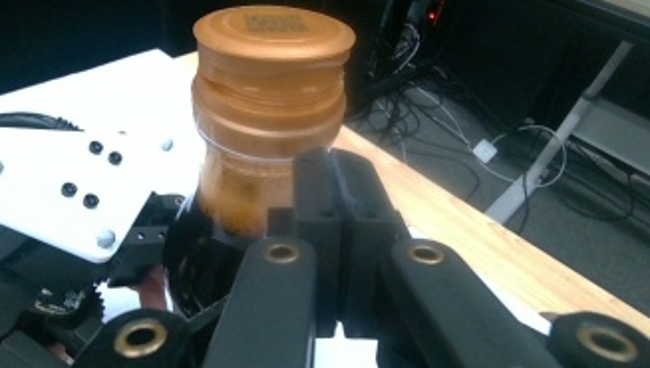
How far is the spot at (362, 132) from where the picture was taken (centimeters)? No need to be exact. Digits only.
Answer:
168
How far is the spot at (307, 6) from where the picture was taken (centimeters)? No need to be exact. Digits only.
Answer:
133
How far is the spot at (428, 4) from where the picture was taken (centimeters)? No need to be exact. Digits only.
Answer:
178
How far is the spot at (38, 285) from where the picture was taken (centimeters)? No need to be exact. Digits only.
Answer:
14
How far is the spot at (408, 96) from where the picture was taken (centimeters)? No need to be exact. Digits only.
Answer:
197
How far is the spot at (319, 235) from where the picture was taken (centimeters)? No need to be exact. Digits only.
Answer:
8
